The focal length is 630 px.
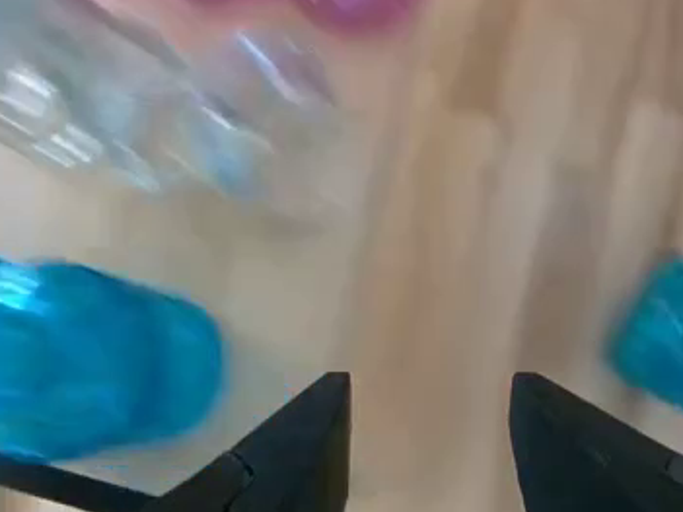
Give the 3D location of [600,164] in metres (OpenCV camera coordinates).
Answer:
(0.172, -0.061, 0.411)

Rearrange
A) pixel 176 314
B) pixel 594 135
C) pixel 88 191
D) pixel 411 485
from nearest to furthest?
pixel 176 314, pixel 88 191, pixel 411 485, pixel 594 135

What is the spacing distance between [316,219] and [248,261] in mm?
35

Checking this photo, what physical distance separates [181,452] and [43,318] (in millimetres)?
106

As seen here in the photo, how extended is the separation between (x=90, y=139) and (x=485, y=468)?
0.289 m

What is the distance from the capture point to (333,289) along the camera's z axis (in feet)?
0.894

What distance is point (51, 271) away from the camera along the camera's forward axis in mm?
200

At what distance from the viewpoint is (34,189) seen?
30.2 centimetres

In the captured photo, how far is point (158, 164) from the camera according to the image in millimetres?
296

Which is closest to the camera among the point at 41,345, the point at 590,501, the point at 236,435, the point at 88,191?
the point at 590,501

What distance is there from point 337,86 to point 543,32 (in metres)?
0.216

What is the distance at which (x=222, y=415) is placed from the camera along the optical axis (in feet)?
0.878

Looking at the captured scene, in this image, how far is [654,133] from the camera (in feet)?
1.344

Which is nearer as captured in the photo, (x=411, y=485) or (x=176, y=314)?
(x=176, y=314)

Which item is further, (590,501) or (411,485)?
(411,485)

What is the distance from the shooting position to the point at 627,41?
16.74 inches

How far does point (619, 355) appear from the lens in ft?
1.060

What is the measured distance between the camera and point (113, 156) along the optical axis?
0.973 feet

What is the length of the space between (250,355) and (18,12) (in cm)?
15.0

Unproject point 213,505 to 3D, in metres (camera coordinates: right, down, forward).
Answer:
(-0.013, 0.025, 0.062)

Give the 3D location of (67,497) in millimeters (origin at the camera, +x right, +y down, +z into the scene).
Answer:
(-104, 92, 241)

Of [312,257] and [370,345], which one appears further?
[370,345]

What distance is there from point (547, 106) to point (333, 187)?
0.215 m
